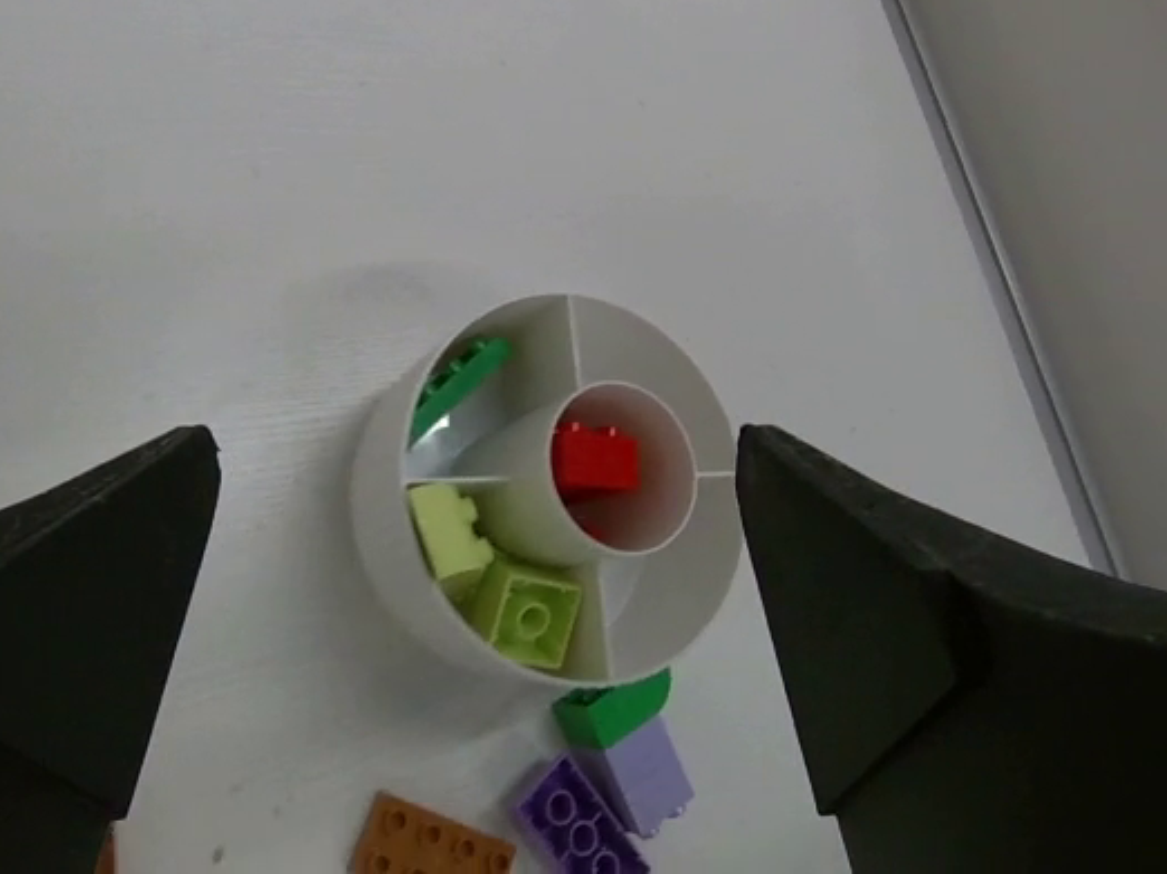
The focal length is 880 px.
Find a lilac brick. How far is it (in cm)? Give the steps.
Location: (640, 779)
Edge pixels: (619, 740), (658, 828)
Apparent size = sqrt((658 - 619)^2 + (828 - 740)^2) = 96 px
True size: about 4.0 cm
Depth = focal length * true size / apparent size = 880 * 4.0 / 96 = 36.7 cm
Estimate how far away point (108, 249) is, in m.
0.369
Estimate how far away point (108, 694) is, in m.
0.111
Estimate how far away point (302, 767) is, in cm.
34.3
